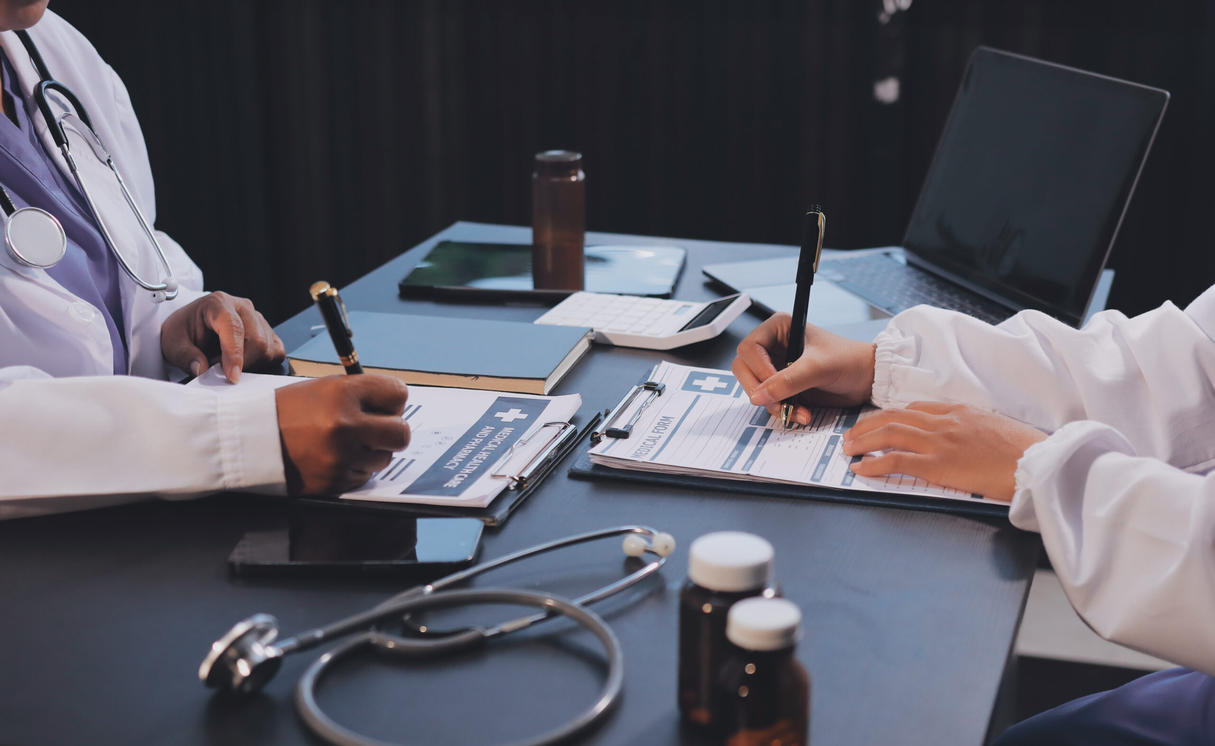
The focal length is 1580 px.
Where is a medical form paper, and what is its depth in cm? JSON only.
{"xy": [744, 439], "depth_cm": 103.0}
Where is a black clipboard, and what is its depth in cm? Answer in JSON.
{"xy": [753, 486], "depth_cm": 97.0}
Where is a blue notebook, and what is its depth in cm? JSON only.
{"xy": [451, 353], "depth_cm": 115.8}
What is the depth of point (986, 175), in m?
1.428
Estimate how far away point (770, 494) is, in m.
0.967
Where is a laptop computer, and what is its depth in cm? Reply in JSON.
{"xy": [1003, 200], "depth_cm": 139.6}
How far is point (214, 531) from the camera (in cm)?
93.2
